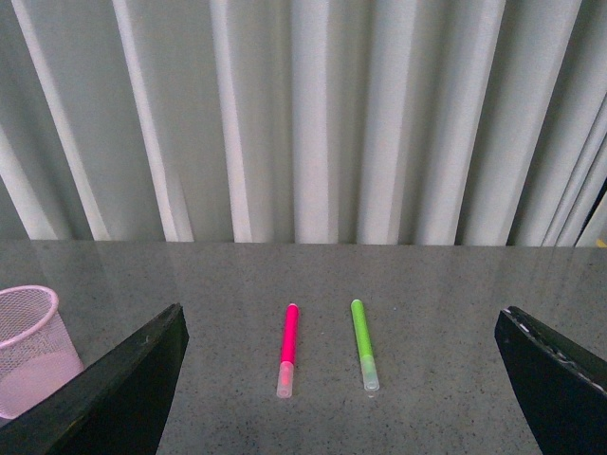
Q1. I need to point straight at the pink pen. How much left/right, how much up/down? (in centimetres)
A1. left: 2.7 cm, then down: 25.9 cm

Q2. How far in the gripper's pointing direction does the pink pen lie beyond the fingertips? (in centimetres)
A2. 21.8 cm

